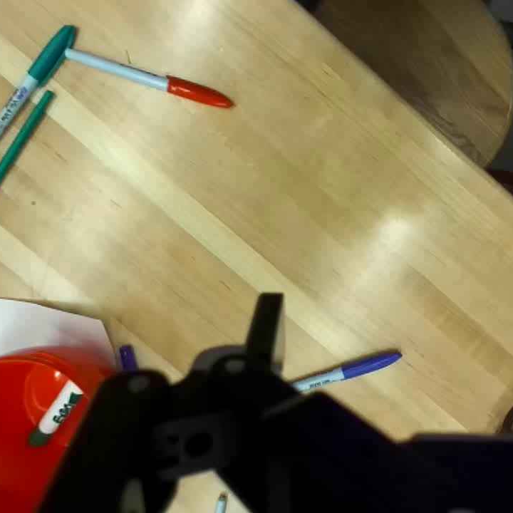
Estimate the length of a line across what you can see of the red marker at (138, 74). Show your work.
Physical span ≈ 14.3 cm
Edge pixels: (65, 51), (234, 104)
Span in the image = sqrt((234 - 65)^2 + (104 - 51)^2) = 177 px
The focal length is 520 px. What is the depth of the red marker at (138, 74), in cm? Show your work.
Distance from the camera = focal length * physical span / span in the image = 520 * 14.3 / 177 = 42.0 cm
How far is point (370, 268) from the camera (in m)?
0.445
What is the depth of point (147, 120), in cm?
43.4
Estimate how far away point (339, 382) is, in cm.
46.4
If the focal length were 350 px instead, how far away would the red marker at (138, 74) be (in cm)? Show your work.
Distance from the camera = focal length * physical span / span in the image = 350 * 14.3 / 177 = 28.3 cm
